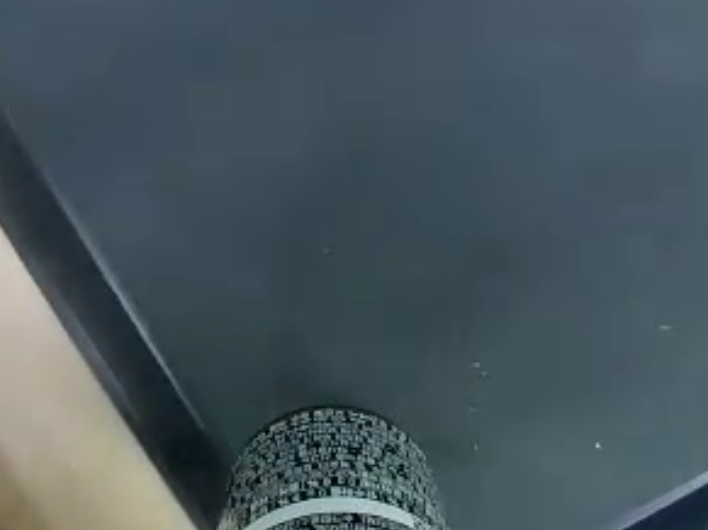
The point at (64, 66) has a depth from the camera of 9in.
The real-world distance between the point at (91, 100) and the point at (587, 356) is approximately 6in.
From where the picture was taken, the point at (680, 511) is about 10in away.
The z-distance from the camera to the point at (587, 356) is 9in.
